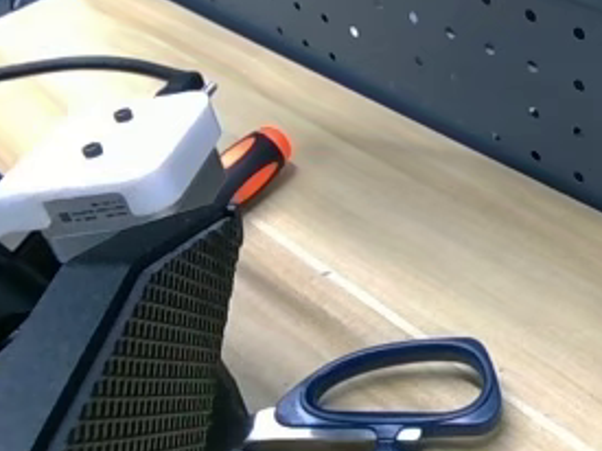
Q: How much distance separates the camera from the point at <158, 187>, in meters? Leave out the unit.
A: 0.239
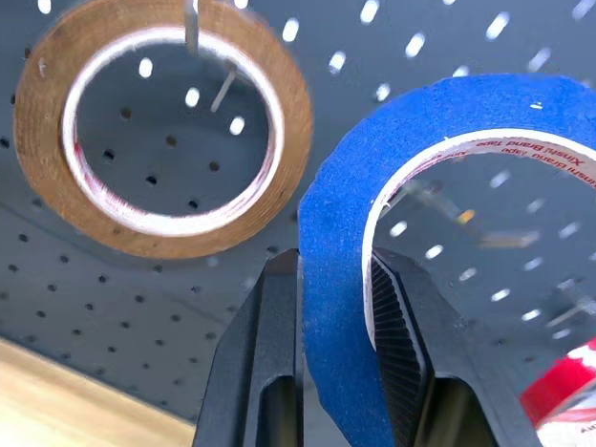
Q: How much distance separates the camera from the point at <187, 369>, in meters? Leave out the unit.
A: 0.264
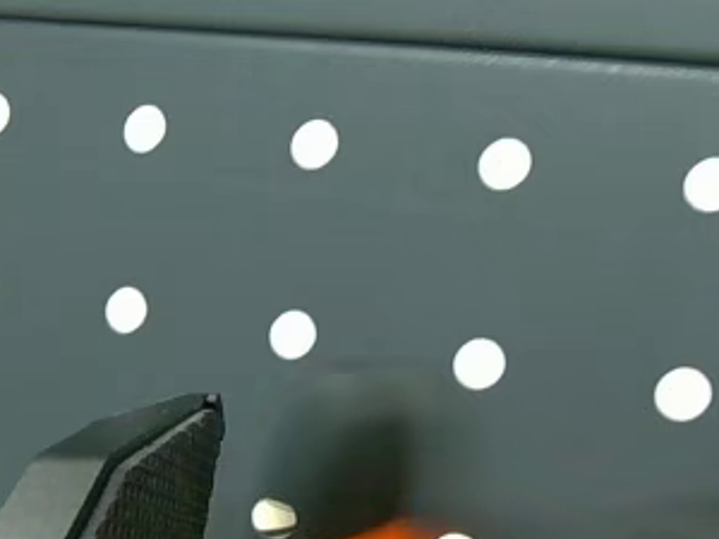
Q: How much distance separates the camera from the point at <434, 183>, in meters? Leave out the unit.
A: 0.127
